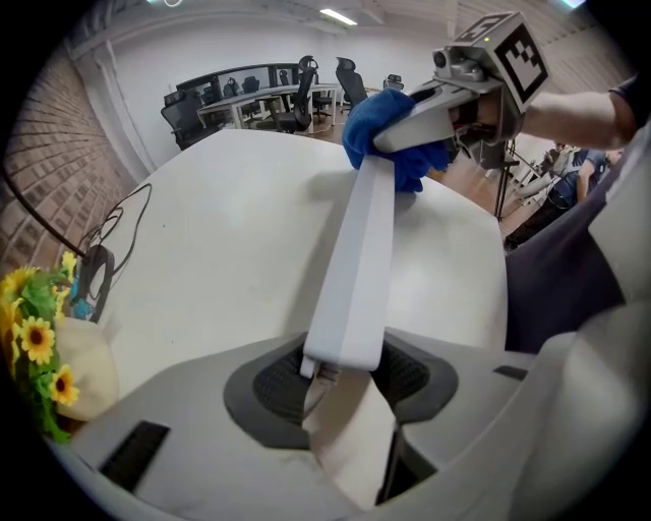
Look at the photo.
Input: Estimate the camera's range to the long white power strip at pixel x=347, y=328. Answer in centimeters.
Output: 8 cm.
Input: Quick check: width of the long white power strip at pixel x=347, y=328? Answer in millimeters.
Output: 41 mm.
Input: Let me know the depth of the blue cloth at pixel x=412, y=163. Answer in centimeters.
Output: 14 cm.
